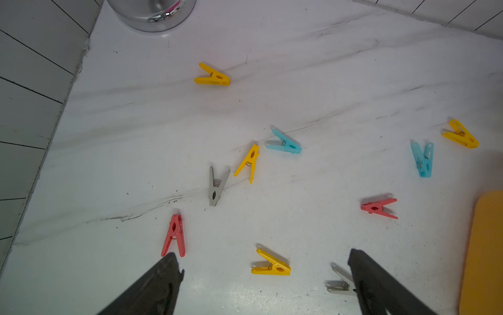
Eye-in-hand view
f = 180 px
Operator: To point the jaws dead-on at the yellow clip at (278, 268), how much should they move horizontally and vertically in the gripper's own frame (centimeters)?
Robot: In the end effector's frame, pointing the fingers straight at the yellow clip at (278, 268) calls for a shift of 2.9 centimeters to the right and 16.4 centimeters down.
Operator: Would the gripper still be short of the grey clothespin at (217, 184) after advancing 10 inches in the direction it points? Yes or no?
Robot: No
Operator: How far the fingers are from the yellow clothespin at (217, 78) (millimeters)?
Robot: That's about 265 millimeters.
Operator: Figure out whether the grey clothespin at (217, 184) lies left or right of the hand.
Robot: I'm going with left.
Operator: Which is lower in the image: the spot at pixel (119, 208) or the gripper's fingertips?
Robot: The gripper's fingertips are lower in the image.
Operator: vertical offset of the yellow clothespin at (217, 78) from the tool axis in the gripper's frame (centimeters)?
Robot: You'd move 6.7 centimeters up.
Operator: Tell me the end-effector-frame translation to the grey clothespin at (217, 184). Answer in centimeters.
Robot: It's 6.2 centimeters to the left, 6.8 centimeters down and 16.1 centimeters forward.
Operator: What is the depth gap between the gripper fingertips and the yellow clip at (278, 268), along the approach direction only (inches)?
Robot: The yellow clip at (278, 268) is 3.9 inches ahead.
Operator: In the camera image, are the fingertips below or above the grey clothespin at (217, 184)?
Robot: The fingertips appear below the grey clothespin at (217, 184) in the camera image.
